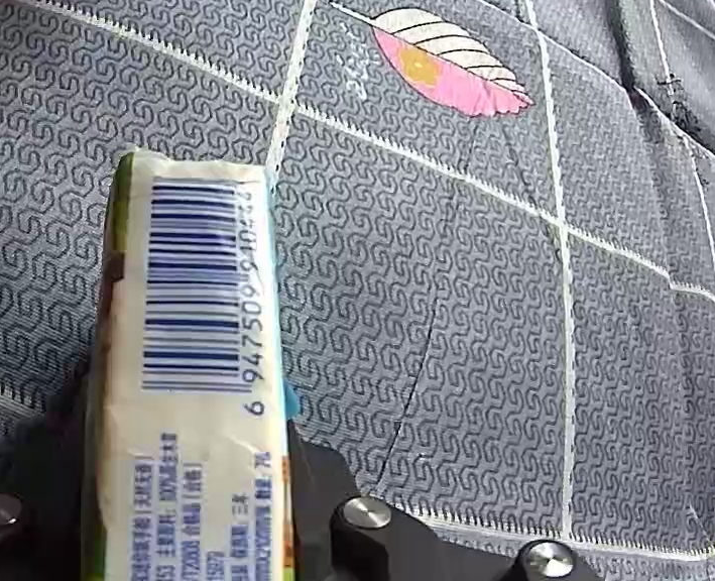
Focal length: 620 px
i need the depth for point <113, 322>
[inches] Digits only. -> 2.9
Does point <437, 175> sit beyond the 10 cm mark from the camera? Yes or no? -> yes
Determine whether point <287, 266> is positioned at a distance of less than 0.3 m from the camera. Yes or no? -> yes
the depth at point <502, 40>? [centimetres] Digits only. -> 24.1
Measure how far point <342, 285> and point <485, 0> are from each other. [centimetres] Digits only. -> 17.3
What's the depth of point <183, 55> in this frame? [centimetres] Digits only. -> 16.1
